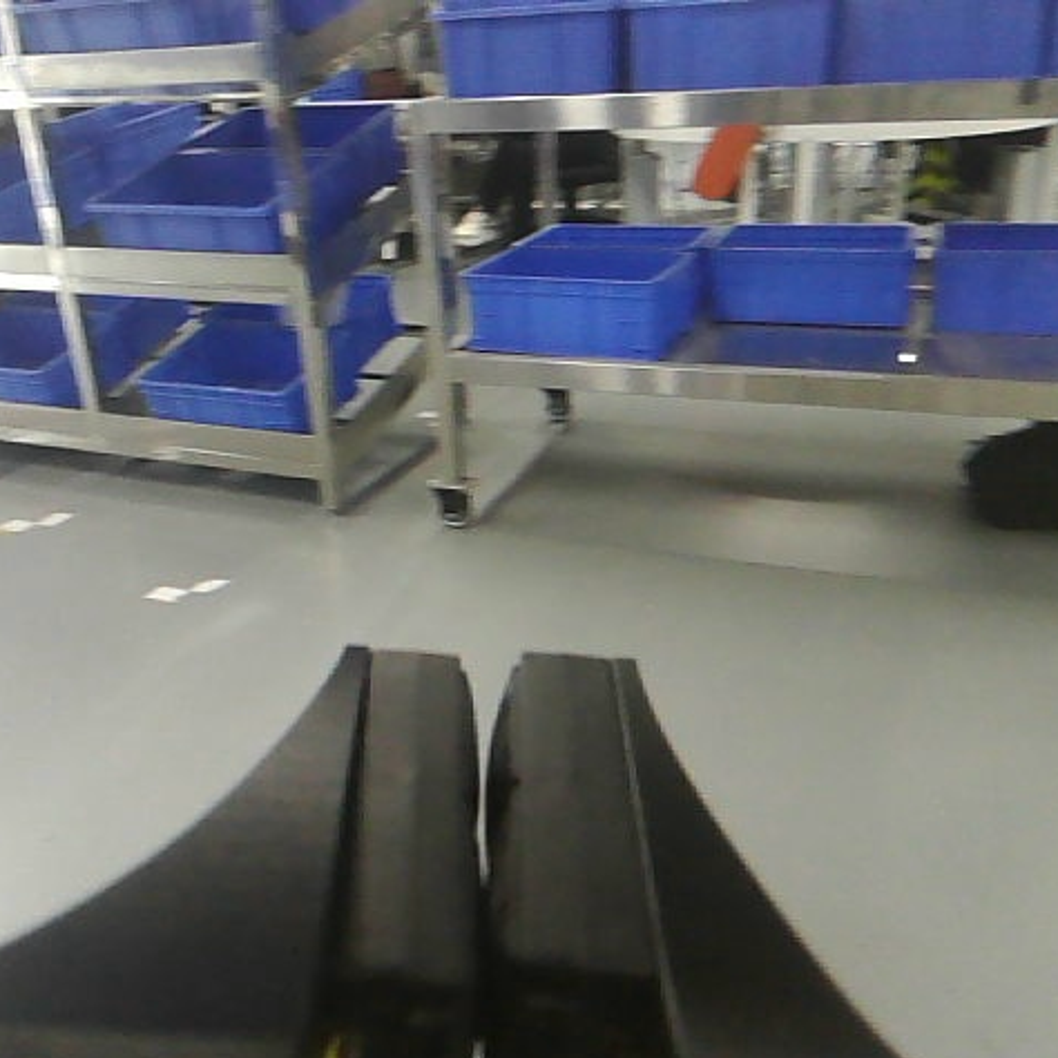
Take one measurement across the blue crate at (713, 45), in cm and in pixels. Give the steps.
True span ≈ 33.5 cm
Edge pixels: (630, 45), (831, 45)
Span in the image = 831 − 630 = 201 px
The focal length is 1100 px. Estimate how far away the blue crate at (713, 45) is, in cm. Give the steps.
Distance = focal length × true span / span in the image = 1100 × 33.5 / 201 = 183.3 cm
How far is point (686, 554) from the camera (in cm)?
211.4
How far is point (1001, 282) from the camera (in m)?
2.063
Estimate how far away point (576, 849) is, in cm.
8.9
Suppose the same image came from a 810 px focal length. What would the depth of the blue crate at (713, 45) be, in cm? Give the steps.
Distance = focal length × true span / span in the image = 810 × 33.5 / 201 = 135.0 cm
